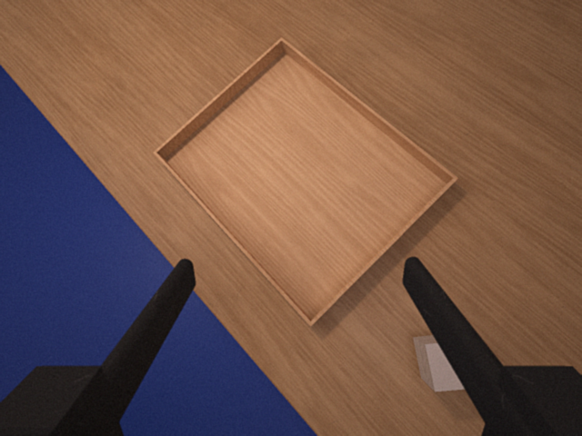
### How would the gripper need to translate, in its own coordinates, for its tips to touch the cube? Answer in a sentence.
The displacement from the fingertips to the cube in the end-effector frame is 14 cm to the right, 16 cm down and 9 cm forward.

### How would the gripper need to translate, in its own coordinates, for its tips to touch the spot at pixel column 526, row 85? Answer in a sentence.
The displacement from the fingertips to the spot at pixel column 526, row 85 in the end-effector frame is 30 cm to the right, 10 cm up and 30 cm forward.

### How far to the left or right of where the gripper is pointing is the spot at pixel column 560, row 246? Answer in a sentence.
The sideways correction needed to align the end effector with the spot at pixel column 560, row 246 is 30 cm to the right.

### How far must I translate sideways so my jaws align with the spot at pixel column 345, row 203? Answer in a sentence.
Centering the tool tip on the spot at pixel column 345, row 203 calls for a sideways translation of 6 cm to the right.

